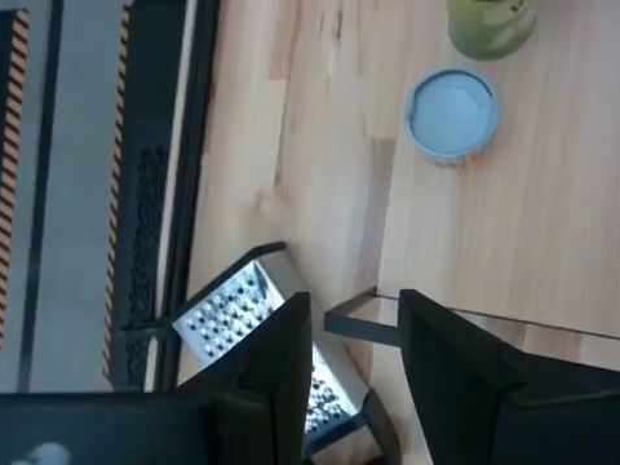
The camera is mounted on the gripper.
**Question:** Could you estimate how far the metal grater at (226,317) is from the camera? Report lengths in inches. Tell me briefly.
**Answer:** 15.5 inches.

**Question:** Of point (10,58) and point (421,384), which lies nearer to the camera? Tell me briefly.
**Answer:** Point (421,384), it seems.

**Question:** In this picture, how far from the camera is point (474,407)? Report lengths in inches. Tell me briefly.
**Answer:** Depth: 2.6 inches.

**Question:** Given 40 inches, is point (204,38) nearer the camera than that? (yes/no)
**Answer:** Yes.

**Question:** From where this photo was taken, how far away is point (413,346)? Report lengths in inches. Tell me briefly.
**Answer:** About 3.6 inches.

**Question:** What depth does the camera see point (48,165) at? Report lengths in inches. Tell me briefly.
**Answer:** I'd say 70.2 inches.

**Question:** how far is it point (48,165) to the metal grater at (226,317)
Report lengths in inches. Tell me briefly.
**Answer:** approx 69.7 inches

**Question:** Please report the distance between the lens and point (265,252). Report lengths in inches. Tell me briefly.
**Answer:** Approximately 15.4 inches.

